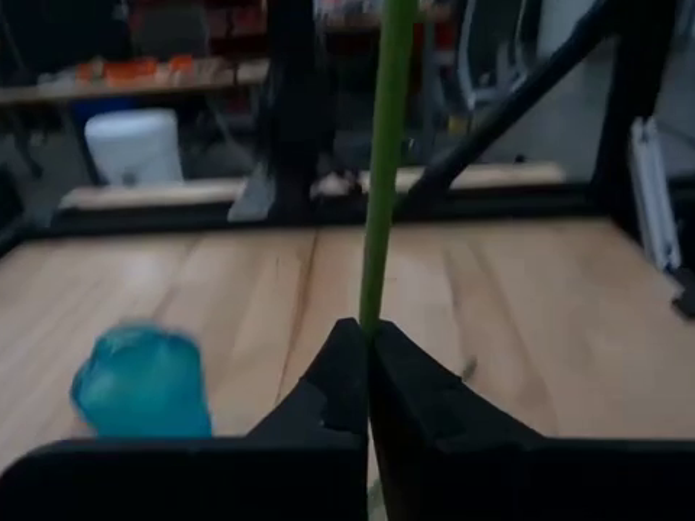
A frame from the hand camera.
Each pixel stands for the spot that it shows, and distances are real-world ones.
the point at (x=278, y=196) distance from the point at (x=146, y=70) = 99.2 in.
the point at (x=424, y=362) depth estimate = 3.2 in.
the point at (x=278, y=196) distance to camera = 21.9 in.
the point at (x=146, y=70) depth from viewpoint = 102.9 in.
dist the point at (x=574, y=233) to the point at (x=424, y=362) = 19.2 in.
straight-line distance the point at (x=552, y=307) to the point at (x=3, y=439) = 17.0 in.
the point at (x=552, y=307) depth value = 15.8 in.
